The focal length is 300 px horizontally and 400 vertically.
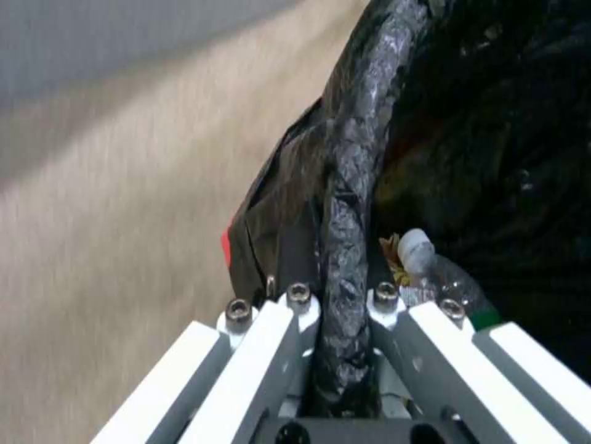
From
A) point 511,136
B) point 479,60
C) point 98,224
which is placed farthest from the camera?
point 98,224

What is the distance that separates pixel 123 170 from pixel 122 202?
1.64 inches

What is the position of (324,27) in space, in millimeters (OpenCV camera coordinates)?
(71, -360, 743)

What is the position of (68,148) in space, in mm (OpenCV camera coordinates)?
(-328, -79, 430)

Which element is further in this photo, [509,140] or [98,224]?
[98,224]

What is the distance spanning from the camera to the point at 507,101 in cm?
18.0

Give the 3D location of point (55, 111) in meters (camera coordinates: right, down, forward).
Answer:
(-0.357, -0.122, 0.442)

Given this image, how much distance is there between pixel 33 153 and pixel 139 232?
0.166m

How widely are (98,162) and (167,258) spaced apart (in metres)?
0.152

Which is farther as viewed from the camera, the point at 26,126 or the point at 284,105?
the point at 284,105

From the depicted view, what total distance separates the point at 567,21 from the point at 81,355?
478 mm

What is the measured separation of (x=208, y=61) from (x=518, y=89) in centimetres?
53.1

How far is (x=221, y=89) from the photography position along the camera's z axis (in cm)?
56.5

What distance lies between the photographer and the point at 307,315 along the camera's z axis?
0.295 feet

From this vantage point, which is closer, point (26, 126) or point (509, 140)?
point (509, 140)

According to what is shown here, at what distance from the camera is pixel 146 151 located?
469 millimetres

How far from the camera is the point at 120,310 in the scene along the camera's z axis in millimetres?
377

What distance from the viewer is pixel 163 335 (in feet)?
1.254

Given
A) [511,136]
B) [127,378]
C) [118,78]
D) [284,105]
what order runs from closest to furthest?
[511,136]
[127,378]
[118,78]
[284,105]

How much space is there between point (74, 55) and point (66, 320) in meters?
0.286

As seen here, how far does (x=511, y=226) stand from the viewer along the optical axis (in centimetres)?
20.8

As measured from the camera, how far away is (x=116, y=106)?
0.480 meters

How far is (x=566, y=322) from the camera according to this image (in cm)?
19.8
